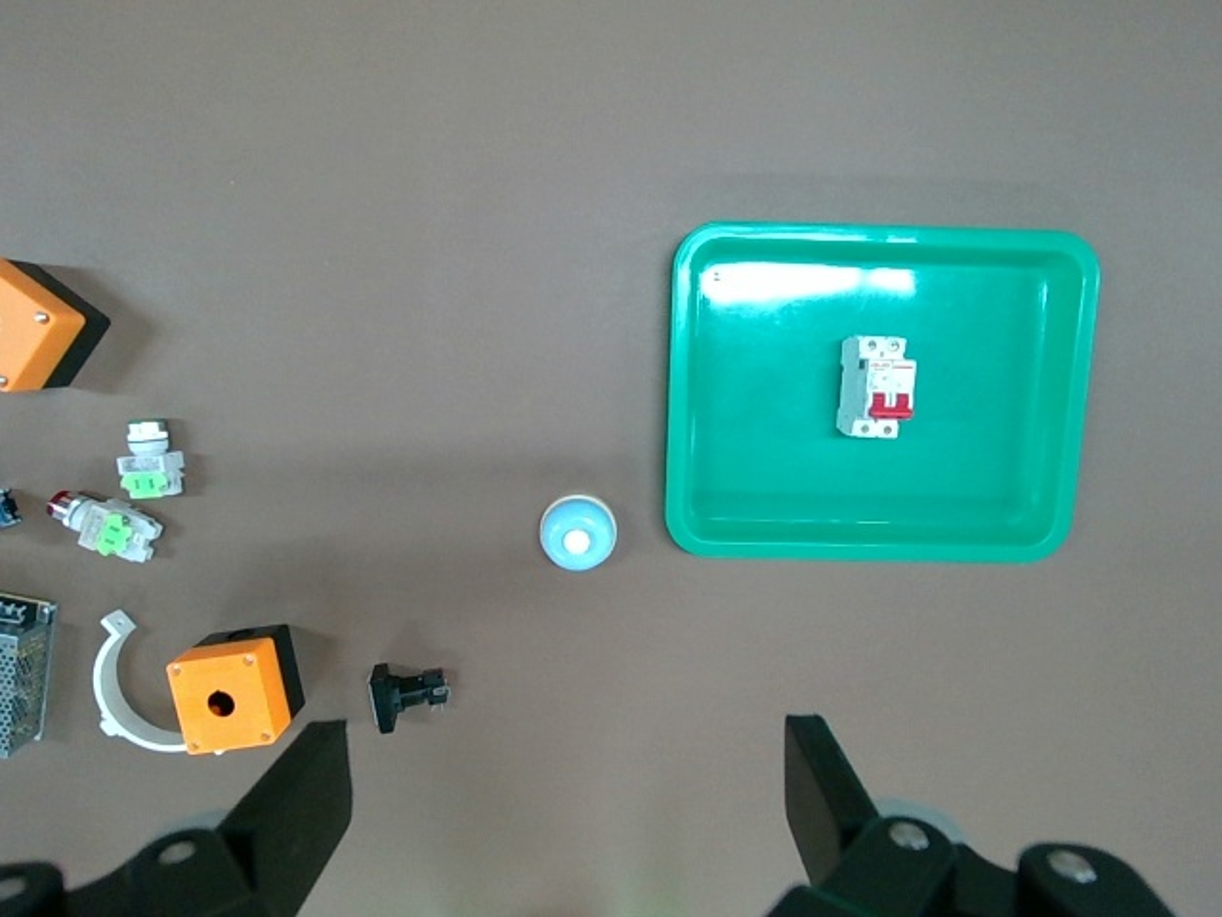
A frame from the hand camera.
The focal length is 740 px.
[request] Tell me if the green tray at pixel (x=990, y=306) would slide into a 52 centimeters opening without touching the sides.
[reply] yes
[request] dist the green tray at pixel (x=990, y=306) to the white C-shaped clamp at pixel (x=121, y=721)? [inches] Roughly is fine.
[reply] approx. 32 inches
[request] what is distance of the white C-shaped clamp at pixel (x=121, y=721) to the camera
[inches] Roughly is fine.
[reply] approx. 25 inches
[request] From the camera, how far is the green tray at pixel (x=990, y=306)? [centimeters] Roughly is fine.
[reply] approx. 60 centimeters
